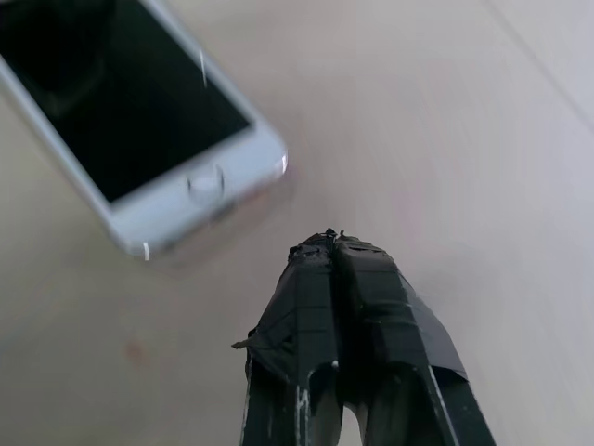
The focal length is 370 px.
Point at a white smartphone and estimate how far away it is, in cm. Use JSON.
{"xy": [168, 167], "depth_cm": 10.9}
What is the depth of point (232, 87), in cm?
12.5
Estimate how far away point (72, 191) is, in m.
0.10
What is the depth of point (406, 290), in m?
0.07
